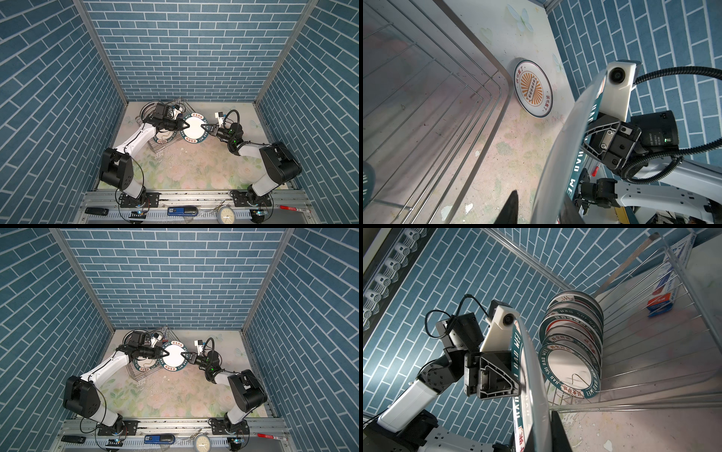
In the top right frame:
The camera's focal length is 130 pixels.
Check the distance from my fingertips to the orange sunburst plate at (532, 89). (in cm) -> I estimate 35.2cm.
